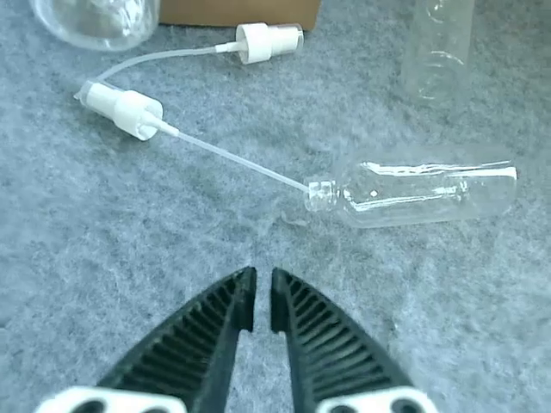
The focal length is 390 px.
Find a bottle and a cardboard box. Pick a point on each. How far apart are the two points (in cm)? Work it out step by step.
Bottle: pixel (419, 185), depth ≈ 23.9 cm
Cardboard box: pixel (176, 12), depth ≈ 25.0 cm
Gap in the image plane ≈ 18.9 cm
Depth gap = 25.0 - 23.9 = 1.1 cm
Distance = √(gap in the image plane² + depth gap²) = √(18.9² + 1.1²) = 18.9 cm
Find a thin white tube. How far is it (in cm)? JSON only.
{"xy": [190, 139], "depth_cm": 21.4}
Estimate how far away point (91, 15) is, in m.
0.252
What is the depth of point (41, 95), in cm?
22.6
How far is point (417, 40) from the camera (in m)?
0.286
